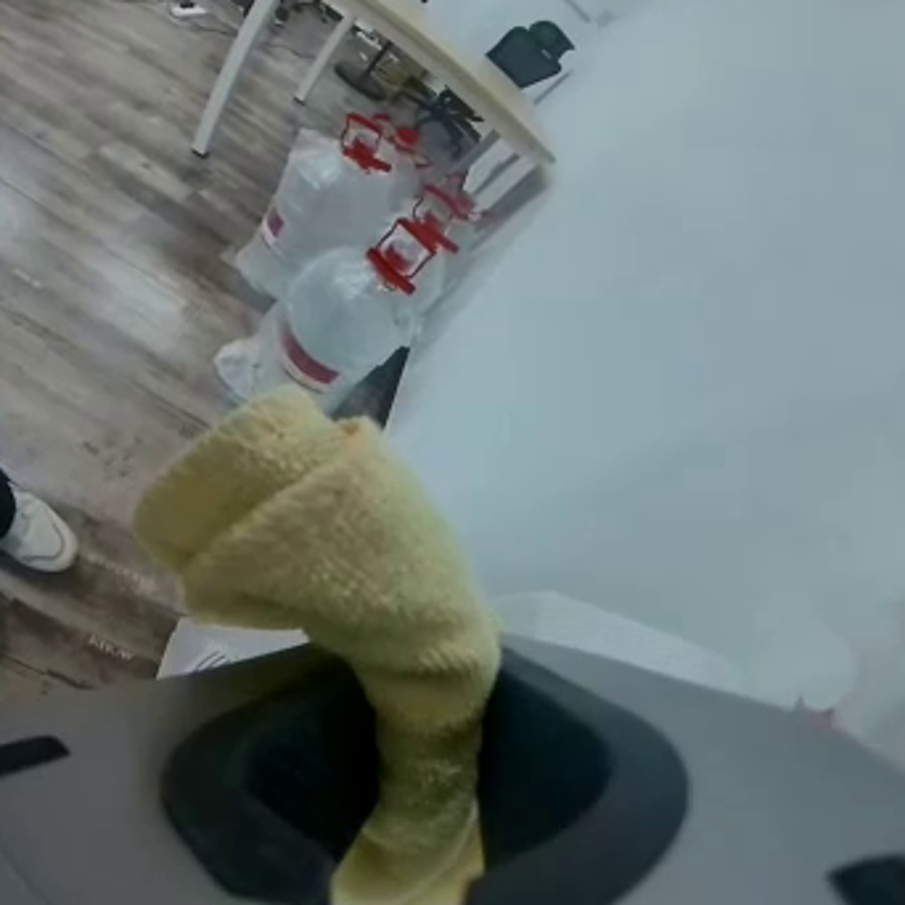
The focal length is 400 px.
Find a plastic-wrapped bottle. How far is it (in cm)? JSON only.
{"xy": [350, 308], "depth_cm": 73.0}
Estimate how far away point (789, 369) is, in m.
0.327
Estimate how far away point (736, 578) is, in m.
0.282
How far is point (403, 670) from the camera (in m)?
0.076
